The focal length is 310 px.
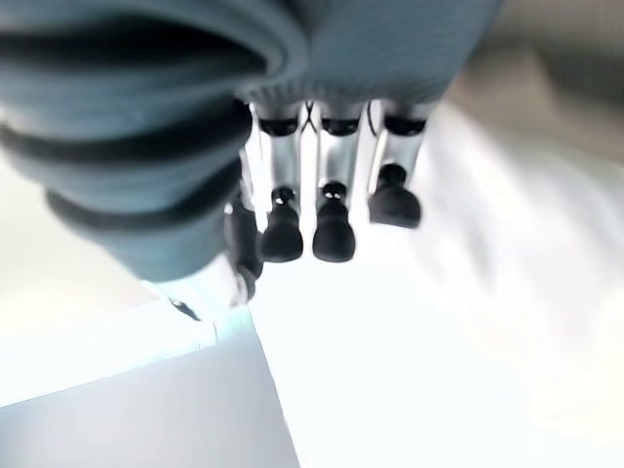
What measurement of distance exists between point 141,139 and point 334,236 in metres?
0.09

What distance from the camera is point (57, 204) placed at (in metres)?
0.08

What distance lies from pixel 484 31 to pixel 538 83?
21.2cm

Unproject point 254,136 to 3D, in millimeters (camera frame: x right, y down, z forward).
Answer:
(-19, -49, 135)

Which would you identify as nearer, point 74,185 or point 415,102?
point 74,185

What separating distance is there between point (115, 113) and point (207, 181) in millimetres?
27

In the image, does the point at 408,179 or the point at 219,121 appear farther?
the point at 408,179

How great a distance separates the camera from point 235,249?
0.19 metres

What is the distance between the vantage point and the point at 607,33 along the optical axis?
18.5cm

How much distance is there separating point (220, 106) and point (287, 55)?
1.8 centimetres

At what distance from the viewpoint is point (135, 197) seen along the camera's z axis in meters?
0.07

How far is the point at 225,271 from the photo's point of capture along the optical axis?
0.13 metres

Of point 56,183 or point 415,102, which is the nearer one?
point 56,183

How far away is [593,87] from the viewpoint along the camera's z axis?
0.20m

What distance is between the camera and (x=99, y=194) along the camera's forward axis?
0.07 metres

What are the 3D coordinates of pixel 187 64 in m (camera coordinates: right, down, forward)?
(-0.019, -0.031, 0.053)

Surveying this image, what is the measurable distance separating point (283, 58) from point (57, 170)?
0.05m

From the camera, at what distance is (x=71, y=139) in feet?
0.20

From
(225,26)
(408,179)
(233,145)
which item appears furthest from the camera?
(408,179)

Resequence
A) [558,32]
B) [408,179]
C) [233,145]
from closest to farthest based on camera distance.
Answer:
1. [233,145]
2. [408,179]
3. [558,32]

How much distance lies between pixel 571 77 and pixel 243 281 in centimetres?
25.8

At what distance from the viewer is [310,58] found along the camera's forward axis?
70 millimetres

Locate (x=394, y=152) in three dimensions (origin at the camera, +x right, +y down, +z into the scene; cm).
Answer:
(3.9, -3.9, 12.4)
